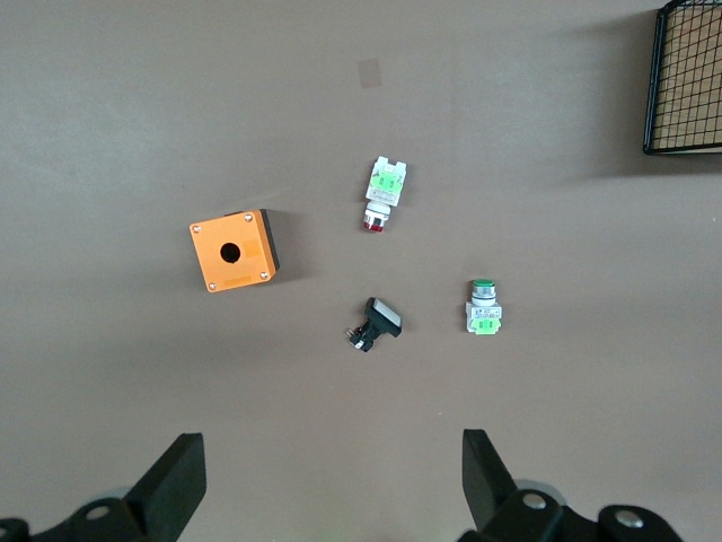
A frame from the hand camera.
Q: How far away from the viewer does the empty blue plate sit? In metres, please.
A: No empty blue plate in view.
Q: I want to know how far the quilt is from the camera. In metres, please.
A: Not in this picture.
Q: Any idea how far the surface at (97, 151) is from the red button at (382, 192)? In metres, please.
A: 0.335
